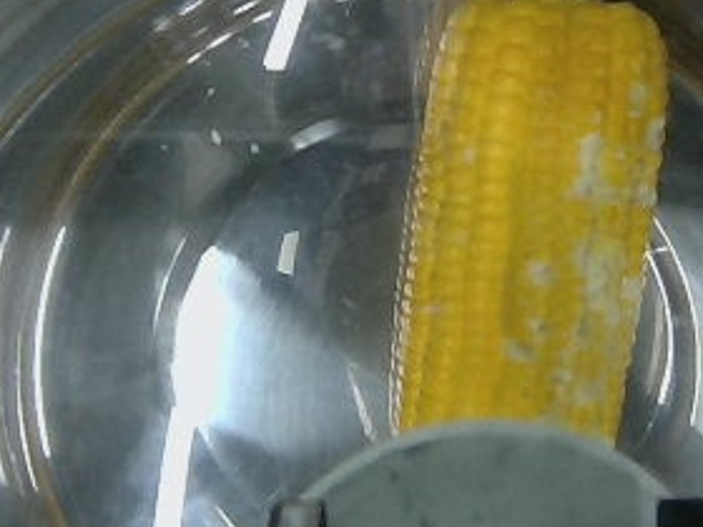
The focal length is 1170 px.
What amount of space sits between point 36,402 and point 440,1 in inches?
4.56

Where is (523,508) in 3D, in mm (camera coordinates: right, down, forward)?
(22, 30, 149)

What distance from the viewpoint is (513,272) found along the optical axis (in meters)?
0.233

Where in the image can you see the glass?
(531, 207)

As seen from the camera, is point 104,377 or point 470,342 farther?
point 104,377

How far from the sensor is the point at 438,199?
0.792ft

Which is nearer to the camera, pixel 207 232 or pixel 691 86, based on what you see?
pixel 691 86

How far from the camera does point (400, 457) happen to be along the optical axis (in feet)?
0.499

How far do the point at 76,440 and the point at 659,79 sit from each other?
0.145 meters

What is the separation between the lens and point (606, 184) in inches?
9.03

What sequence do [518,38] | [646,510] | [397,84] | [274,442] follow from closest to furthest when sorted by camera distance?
[646,510] → [518,38] → [397,84] → [274,442]

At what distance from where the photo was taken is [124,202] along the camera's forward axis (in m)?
0.248

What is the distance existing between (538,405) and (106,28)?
0.365 feet

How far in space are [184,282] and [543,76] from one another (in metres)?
0.098

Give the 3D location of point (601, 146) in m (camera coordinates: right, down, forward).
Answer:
(0.049, -0.023, 0.228)

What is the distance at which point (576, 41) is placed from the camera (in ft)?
0.744

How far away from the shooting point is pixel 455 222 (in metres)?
0.237

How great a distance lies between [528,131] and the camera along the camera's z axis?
0.748ft
